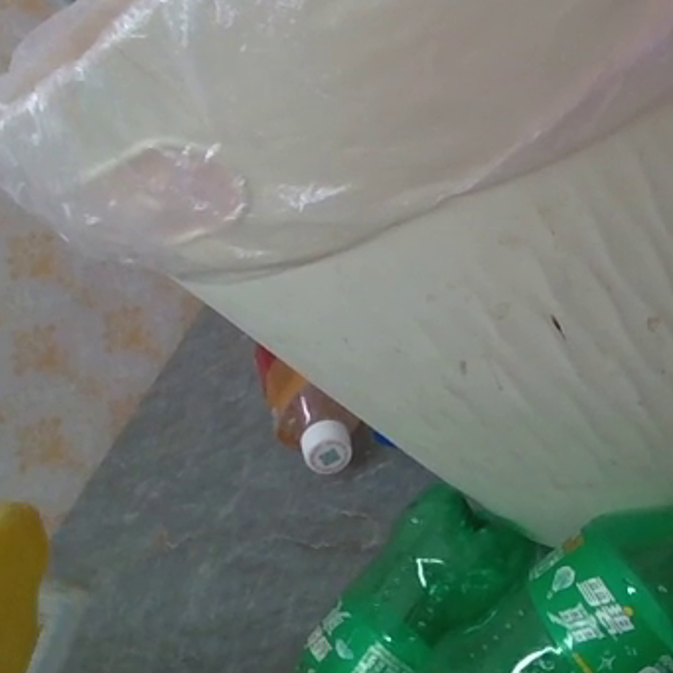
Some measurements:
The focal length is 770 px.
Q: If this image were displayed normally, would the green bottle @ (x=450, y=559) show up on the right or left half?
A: right
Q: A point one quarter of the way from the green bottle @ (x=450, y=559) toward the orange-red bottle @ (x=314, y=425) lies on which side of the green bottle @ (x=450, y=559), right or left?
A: left
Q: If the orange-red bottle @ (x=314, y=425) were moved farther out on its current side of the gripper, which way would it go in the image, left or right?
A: left
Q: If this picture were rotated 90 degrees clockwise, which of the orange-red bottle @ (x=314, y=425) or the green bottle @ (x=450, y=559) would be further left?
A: the green bottle
